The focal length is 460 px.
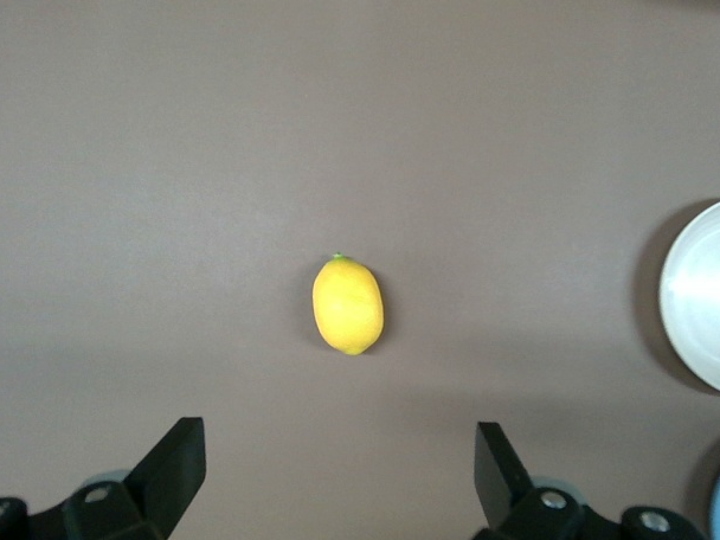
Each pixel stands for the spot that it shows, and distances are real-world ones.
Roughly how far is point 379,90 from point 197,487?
1.330ft

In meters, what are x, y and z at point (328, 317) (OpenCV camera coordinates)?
(-0.027, 0.041, 0.397)

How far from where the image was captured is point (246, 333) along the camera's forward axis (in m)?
0.456

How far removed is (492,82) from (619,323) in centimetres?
27.2

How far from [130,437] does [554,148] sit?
0.510 m

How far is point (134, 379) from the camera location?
18.05 inches

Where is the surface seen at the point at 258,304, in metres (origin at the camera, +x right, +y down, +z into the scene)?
(-0.100, 0.035, 0.457)

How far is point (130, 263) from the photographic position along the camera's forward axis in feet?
1.513

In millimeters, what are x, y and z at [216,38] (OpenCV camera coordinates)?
(-145, -234, 464)

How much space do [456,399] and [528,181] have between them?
8.94 inches

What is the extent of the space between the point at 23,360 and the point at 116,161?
0.220m

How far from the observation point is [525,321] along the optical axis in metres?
0.449

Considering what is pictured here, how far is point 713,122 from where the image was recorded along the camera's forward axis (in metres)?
0.447

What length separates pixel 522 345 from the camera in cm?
44.8

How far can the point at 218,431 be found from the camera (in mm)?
455

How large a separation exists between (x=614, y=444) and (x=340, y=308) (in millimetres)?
305

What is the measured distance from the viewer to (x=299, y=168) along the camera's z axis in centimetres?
45.9

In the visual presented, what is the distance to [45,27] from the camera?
18.49 inches
